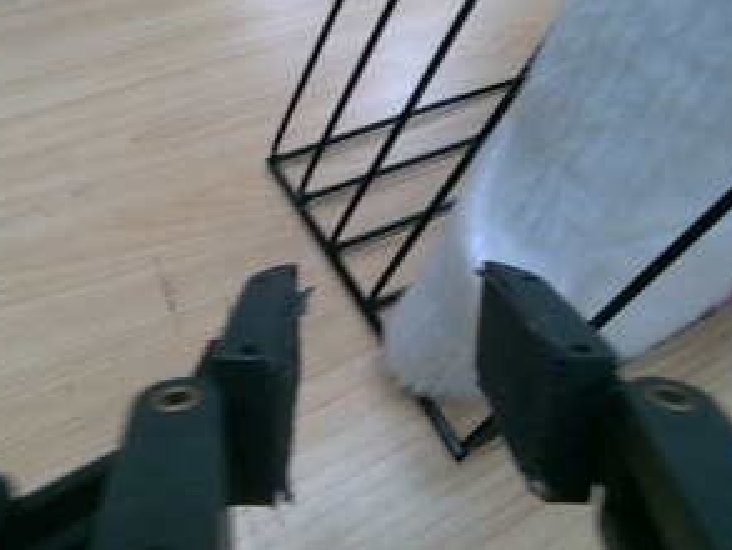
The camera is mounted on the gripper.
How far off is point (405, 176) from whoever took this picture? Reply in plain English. It's 26.2 centimetres away.
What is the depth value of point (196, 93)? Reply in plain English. The depth is 29.2 centimetres.
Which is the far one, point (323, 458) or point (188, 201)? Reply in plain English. point (188, 201)
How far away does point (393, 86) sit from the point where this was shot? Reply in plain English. Estimated at 30.4 centimetres.
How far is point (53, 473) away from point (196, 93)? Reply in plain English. Somewhere around 20.4 centimetres.
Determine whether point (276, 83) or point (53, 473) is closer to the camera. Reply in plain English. That would be point (53, 473).
